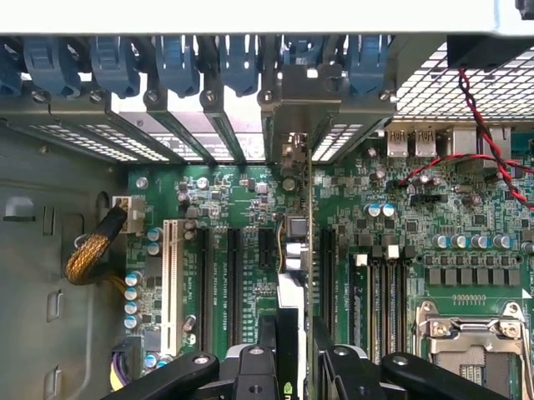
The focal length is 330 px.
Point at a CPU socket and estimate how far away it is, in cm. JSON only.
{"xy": [471, 337], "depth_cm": 21.1}
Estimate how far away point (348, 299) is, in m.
0.218
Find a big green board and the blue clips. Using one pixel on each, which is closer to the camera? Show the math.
Big green board: at (242, 192), depth ≈ 22.4 cm
Blue clips: at (238, 63), depth ≈ 10.1 cm
Comparison: 10.1 < 22.4
Closer to the camera: blue clips
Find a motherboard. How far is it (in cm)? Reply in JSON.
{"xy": [400, 225], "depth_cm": 22.0}
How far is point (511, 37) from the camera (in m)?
0.075
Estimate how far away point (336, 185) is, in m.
0.223
